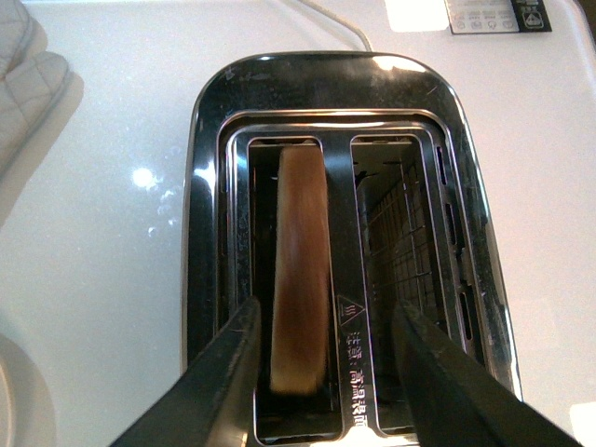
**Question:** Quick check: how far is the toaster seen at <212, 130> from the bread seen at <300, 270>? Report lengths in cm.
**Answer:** 8.8cm

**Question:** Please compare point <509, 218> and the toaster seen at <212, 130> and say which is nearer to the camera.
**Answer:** The toaster seen at <212, 130>

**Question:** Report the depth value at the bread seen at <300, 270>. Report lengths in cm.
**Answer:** 15.6cm

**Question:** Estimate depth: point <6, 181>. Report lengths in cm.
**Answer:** 36.5cm

